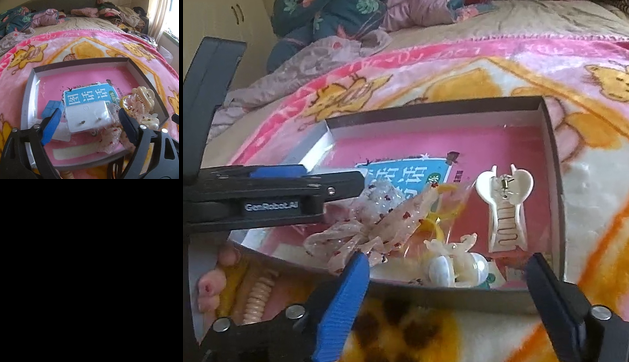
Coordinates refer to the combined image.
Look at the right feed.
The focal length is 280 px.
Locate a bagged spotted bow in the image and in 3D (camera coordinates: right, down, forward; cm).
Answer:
(379, 234), at (-1.8, 3.5, 17.8)

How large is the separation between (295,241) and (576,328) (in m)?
0.26

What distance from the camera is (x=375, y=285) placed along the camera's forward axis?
0.529 feet

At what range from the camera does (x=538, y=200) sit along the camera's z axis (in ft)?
0.68

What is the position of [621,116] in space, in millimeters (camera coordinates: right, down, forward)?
(259, -83, 252)

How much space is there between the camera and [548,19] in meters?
0.74

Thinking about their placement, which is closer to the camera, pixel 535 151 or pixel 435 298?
pixel 435 298

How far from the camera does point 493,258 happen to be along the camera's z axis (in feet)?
0.60

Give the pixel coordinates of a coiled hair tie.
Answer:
(256,296)

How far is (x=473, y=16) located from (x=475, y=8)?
0.212 feet

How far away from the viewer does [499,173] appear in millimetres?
247

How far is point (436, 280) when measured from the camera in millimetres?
147

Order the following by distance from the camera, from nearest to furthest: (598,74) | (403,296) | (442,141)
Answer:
(403,296) → (442,141) → (598,74)

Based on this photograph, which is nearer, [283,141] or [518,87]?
[518,87]

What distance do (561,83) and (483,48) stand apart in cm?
26.2

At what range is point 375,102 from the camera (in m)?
0.47

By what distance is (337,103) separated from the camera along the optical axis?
1.768ft

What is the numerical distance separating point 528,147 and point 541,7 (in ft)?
3.75

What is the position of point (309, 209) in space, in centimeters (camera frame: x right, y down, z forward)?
(-5.3, 1.5, 14.3)
